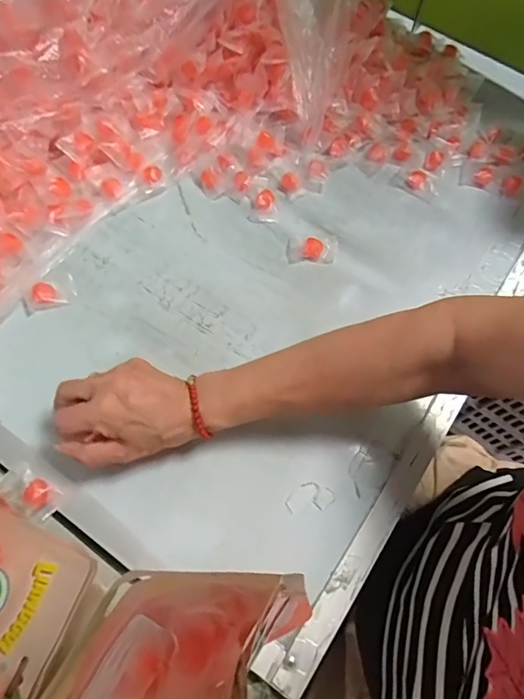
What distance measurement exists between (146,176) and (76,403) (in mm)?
286

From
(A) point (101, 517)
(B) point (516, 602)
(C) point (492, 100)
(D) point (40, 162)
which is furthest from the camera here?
(C) point (492, 100)

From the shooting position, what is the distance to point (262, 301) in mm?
478

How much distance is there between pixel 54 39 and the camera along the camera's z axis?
1.504 feet

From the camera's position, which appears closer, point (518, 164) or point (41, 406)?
point (41, 406)

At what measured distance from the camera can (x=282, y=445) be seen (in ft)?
1.370

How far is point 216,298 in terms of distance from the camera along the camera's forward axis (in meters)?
0.477

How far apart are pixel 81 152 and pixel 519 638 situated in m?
0.570

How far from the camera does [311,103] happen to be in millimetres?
540

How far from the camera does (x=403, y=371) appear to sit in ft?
1.069

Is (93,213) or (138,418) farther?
(93,213)

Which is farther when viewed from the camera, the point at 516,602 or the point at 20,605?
the point at 20,605

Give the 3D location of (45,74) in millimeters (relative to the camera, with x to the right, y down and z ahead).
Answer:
(-213, -271, 453)

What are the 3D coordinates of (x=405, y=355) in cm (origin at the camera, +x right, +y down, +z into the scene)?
(10.3, 0.4, 32.2)

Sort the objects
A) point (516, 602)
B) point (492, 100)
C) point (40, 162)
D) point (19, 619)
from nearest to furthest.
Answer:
point (516, 602) < point (19, 619) < point (40, 162) < point (492, 100)

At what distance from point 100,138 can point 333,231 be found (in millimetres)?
282

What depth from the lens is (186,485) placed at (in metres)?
0.405

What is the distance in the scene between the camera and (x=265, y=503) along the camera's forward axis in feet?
1.317

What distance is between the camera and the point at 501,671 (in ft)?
0.831

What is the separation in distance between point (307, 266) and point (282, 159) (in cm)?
14.5

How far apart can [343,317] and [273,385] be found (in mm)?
161

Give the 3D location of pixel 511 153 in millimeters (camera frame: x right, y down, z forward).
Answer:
(331, -260, 588)

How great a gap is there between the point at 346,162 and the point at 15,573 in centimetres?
53.5
